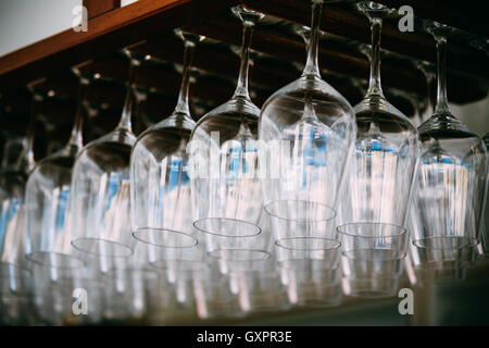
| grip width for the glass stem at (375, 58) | 0.009 meters |
